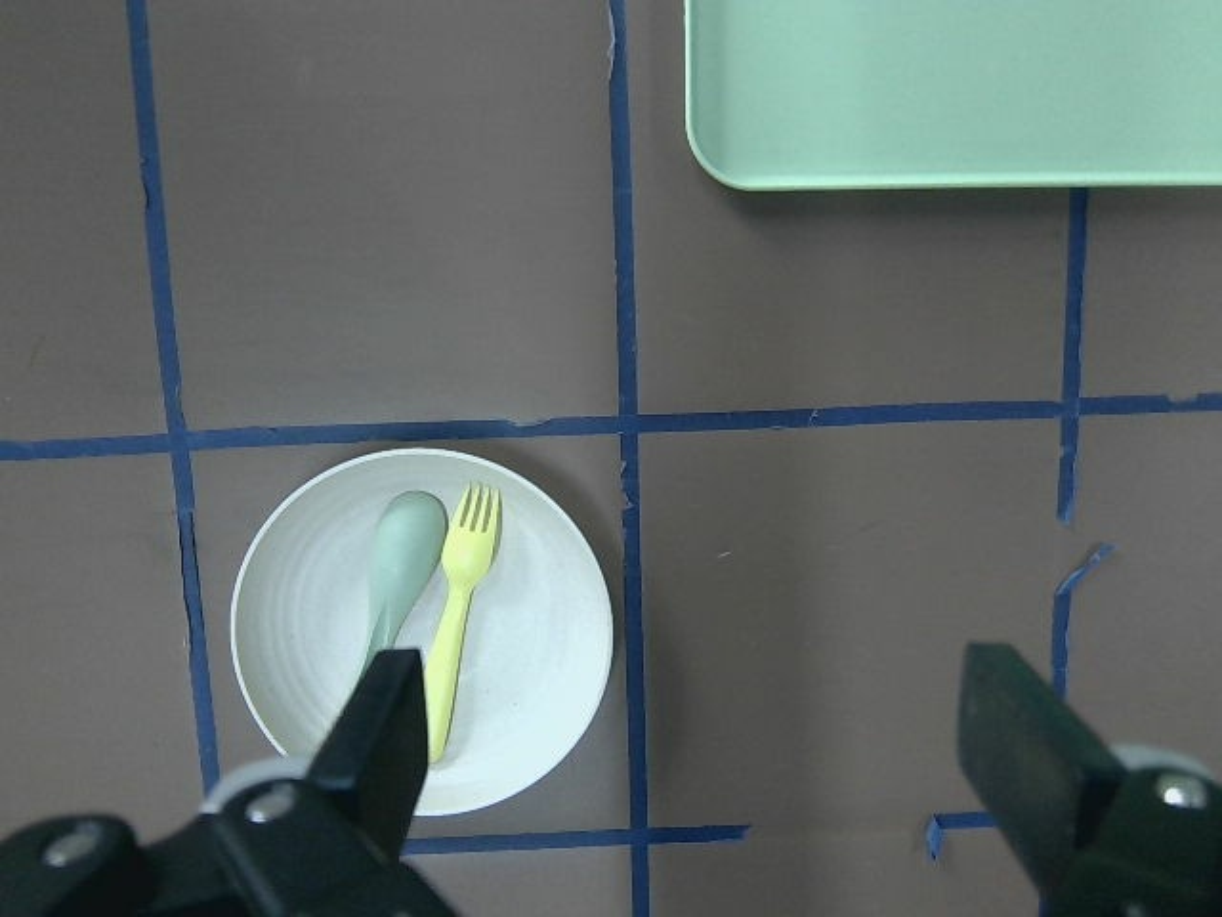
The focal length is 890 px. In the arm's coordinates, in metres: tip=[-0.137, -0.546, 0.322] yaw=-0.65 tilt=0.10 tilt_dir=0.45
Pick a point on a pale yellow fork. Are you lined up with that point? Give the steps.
Pale yellow fork: at (457, 621)
Where the gripper would land: (634, 460)
Offset right in the picture ~ -0.095 m
Offset up in the picture ~ -0.081 m
Picture right, in the arm's axes = (cos(yaw), sin(yaw)) = (cos(-0.65), sin(-0.65)) = (0.796, -0.605)
Picture up, in the arm's axes = (-sin(yaw), cos(yaw)) = (0.605, 0.796)
Move = offset right * picture right + offset up * picture up = -0.095 * (0.796, -0.605) + (-0.081) * (0.605, 0.796) = (-0.125, -0.007) m
Target = tip + move = (-0.137, -0.546) + (-0.125, -0.007) = (-0.262, -0.553) m
Length of the move = sqrt((-0.125)**2 + (-0.007)**2) = 0.125 m
Lined up (within 0.02 m)? 0.125 >= 0.02, so no
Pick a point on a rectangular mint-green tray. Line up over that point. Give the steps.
Rectangular mint-green tray: at (955, 85)
Where the gripper would land: (634, 460)
Offset right in the picture ~ 0.166 m
Offset up in the picture ~ 0.189 m
Picture right, in the arm's axes = (cos(yaw), sin(yaw)) = (cos(-0.65), sin(-0.65)) = (0.796, -0.605)
Picture up, in the arm's axes = (-sin(yaw), cos(yaw)) = (0.605, 0.796)
Move = offset right * picture right + offset up * picture up = 0.166 * (0.796, -0.605) + 0.189 * (0.605, 0.796) = (0.246, 0.050) m
Target = tip + move = (-0.137, -0.546) + (0.246, 0.050) = (0.109, -0.496) m
Length of the move = sqrt(0.246**2 + 0.050**2) = 0.251 m
Lined up to begin with (within 0.02 m)? 0.251 >= 0.02, so no
